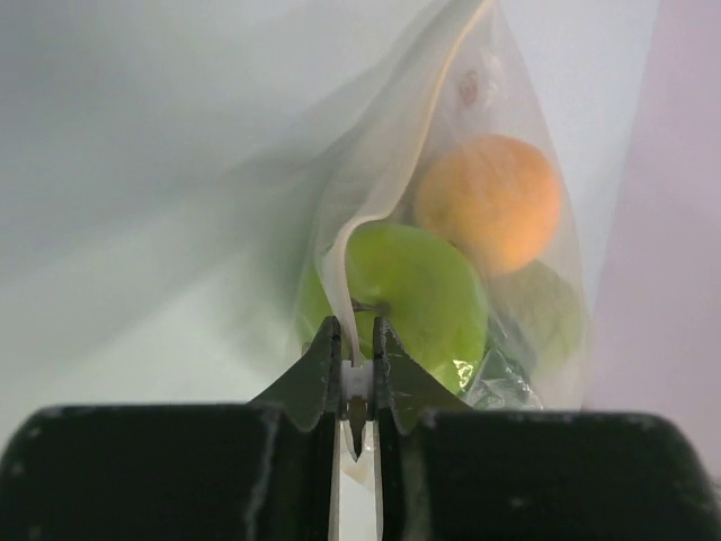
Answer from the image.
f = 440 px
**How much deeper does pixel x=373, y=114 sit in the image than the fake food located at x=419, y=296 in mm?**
39

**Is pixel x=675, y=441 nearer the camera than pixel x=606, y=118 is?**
yes

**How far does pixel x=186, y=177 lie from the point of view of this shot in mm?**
155

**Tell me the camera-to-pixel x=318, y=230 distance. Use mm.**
209

